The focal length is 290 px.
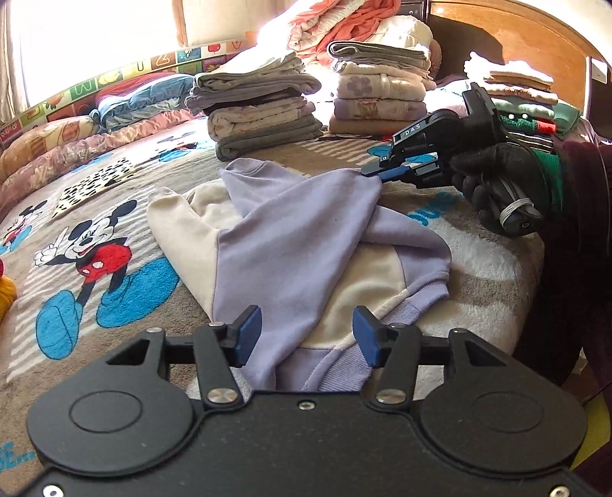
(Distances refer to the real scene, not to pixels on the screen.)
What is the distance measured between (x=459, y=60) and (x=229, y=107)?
990 millimetres

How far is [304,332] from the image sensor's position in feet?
0.656

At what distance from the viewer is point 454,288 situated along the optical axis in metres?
0.234

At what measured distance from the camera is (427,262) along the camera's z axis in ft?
0.828

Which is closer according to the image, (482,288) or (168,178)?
(482,288)

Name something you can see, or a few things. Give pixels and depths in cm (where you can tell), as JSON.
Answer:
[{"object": "wooden headboard", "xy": [515, 34]}, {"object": "Mickey Mouse blanket", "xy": [96, 267], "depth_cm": 29.8}]

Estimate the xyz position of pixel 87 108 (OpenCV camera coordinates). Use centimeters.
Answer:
(-122.4, -76.8, 108.5)

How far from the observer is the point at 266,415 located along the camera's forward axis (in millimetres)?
54

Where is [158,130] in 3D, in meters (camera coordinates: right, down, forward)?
(-0.647, -0.503, 1.042)

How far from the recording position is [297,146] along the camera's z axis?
1.882 feet

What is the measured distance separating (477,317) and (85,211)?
26.70 inches

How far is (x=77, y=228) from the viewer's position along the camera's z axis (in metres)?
0.405

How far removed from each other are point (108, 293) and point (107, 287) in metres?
0.012

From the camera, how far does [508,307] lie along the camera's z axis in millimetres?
215

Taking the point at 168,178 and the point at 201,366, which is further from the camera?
the point at 168,178

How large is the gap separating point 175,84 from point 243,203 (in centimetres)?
115.8

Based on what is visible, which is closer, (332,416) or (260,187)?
(332,416)

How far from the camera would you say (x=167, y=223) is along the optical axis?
0.332 meters
